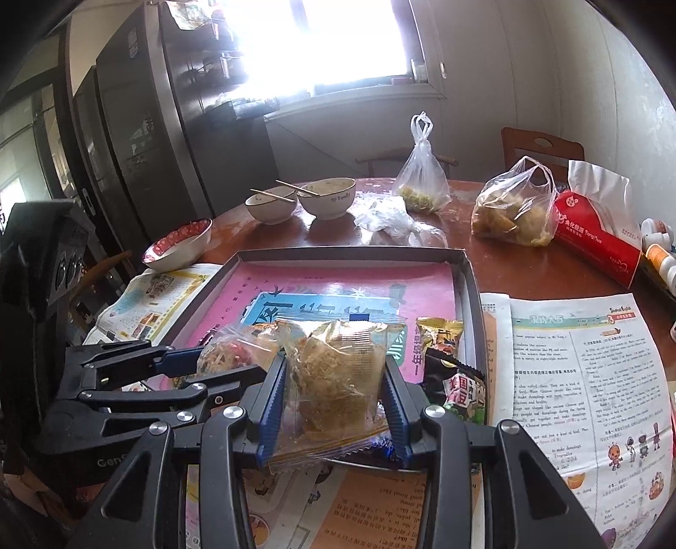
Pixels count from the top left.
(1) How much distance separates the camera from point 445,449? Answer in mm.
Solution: Depth: 58 mm.
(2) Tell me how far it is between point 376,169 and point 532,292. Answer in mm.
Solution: They're about 1121 mm apart.
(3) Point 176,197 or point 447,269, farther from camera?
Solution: My answer is point 176,197.
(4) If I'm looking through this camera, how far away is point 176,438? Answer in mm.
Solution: The depth is 65 mm.
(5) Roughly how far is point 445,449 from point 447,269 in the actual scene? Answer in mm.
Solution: Approximately 235 mm.
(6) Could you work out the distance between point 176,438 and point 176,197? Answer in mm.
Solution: Just about 1031 mm.
